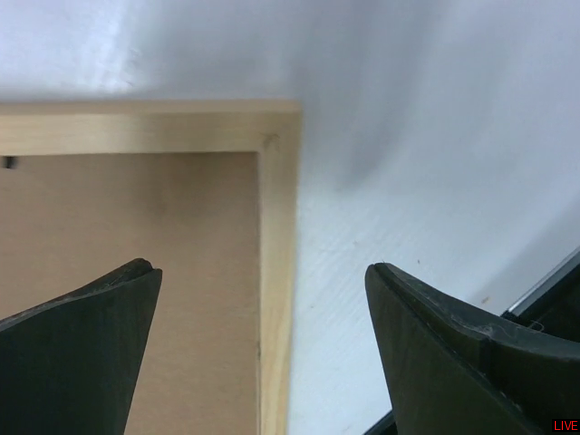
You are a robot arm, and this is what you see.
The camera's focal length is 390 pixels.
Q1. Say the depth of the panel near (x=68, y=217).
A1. About 164 millimeters.

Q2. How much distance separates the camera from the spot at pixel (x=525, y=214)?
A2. 198 millimeters.

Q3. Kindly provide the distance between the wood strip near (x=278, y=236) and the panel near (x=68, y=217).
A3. Best guess: 92 millimeters.

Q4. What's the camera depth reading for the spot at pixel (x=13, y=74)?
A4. The spot at pixel (x=13, y=74) sits about 134 millimeters away.

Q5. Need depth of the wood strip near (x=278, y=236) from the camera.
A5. That's 180 millimeters.

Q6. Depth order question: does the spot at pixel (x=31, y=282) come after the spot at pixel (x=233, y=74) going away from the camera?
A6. Yes

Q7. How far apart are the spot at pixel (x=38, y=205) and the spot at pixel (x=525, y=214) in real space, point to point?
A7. Estimated: 225 millimeters.

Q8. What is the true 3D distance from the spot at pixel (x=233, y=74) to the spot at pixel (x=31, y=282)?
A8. Best guess: 135 millimeters.

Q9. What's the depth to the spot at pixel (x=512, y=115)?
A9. 169 millimeters, roughly.

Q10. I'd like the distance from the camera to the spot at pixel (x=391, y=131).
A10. Around 165 millimeters.

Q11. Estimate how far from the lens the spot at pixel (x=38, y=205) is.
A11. Looks like 159 millimeters.

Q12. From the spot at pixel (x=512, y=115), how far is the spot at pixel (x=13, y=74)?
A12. 196 millimeters or so.

